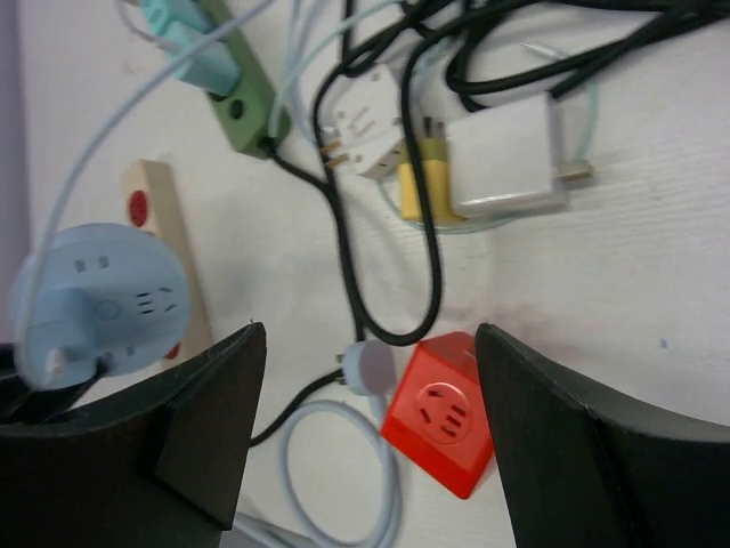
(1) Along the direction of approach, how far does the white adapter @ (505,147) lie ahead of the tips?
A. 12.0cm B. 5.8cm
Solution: A
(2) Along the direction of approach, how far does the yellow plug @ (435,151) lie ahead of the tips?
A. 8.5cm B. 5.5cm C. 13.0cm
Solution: C
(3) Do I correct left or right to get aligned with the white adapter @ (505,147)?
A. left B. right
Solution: B
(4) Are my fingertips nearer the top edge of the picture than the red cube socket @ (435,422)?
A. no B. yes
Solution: B
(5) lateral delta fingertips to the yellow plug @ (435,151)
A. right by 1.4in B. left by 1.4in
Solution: A
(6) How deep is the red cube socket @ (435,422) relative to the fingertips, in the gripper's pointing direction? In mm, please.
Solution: 8mm
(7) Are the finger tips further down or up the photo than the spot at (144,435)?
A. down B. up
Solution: B
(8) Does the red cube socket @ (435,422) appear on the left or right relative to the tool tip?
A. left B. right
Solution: B
